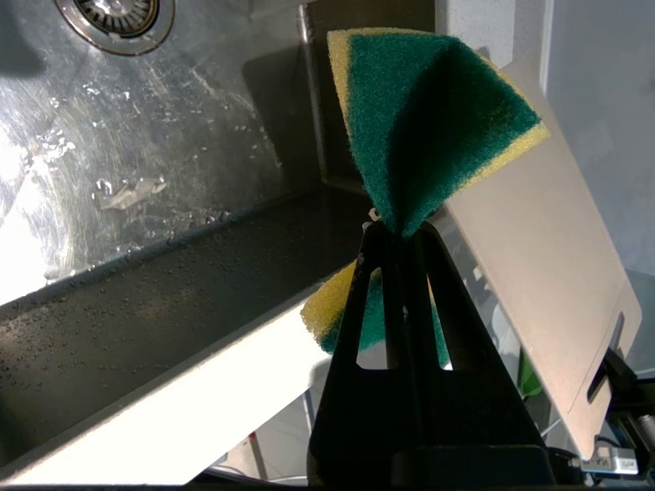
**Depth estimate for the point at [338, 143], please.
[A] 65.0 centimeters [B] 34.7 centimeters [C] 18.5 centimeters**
A

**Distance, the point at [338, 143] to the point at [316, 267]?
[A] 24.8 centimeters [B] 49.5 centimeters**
A

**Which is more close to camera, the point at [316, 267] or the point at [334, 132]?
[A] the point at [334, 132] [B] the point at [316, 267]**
B

